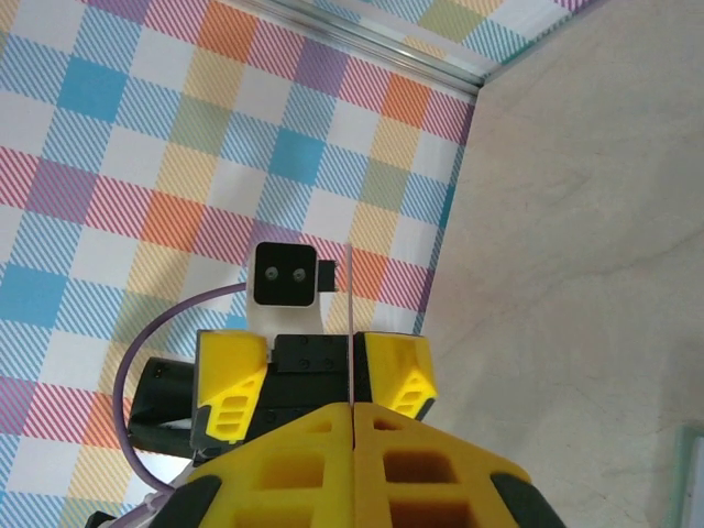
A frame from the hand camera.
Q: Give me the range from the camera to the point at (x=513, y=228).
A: 60.3 cm
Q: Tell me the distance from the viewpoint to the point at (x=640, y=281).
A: 39.4 cm
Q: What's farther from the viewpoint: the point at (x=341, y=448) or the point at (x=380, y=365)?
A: The point at (x=380, y=365)
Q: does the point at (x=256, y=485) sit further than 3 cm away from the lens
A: Yes
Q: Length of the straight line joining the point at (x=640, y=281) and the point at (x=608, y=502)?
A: 19.6 cm
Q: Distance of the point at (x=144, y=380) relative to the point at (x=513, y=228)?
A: 50.0 cm
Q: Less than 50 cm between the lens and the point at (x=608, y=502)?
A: Yes
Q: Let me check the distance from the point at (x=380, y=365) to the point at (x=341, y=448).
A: 16.8 cm
